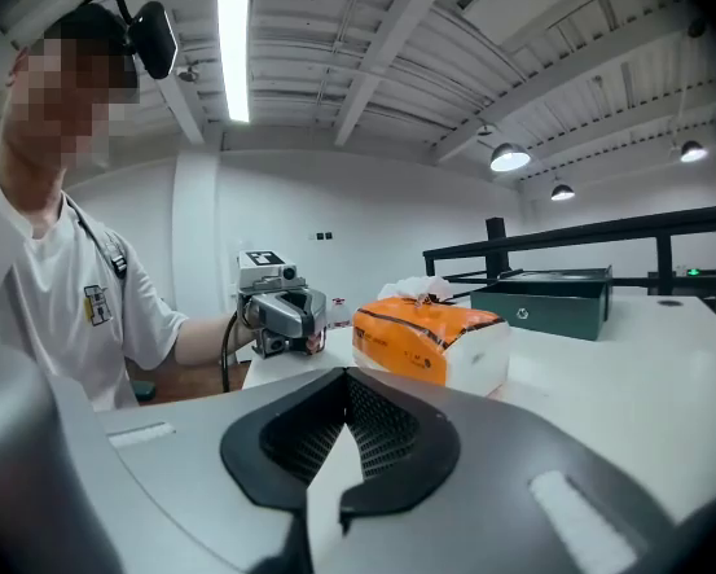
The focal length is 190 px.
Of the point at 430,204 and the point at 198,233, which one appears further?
the point at 430,204

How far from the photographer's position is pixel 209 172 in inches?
58.74

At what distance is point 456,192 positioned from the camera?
2622 millimetres

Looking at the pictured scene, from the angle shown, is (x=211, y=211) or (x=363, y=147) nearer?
(x=211, y=211)

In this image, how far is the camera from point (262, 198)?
1828 mm

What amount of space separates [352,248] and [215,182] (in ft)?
5.476

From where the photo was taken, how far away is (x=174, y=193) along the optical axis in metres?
1.380

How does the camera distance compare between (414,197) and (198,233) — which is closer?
(198,233)

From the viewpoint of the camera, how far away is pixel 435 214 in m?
2.516

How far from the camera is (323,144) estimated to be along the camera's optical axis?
196.4 centimetres

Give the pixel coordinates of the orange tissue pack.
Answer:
[431,337]

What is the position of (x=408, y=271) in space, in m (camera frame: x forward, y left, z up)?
(2.437, -0.641, 0.193)

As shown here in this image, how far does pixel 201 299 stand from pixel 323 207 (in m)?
1.623

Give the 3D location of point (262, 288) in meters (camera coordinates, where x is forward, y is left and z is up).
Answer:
(0.240, 0.126, -0.003)

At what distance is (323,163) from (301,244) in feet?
3.266

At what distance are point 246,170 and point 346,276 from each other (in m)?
1.654

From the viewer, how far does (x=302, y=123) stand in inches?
70.37

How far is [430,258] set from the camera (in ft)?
4.769
